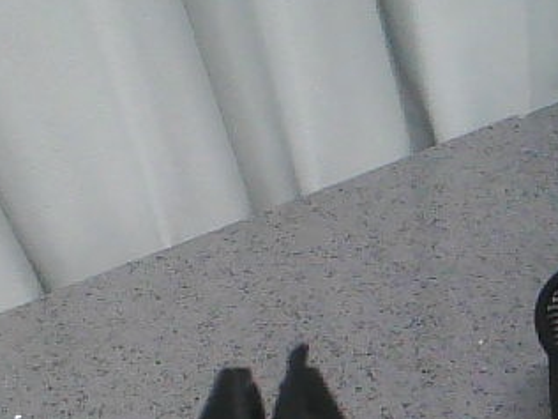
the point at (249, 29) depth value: 585 mm
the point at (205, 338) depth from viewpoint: 538 mm
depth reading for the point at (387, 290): 543 mm
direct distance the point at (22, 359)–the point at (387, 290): 235 mm
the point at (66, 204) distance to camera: 611 mm
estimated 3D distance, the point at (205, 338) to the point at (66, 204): 152 mm
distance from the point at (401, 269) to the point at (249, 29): 190 mm
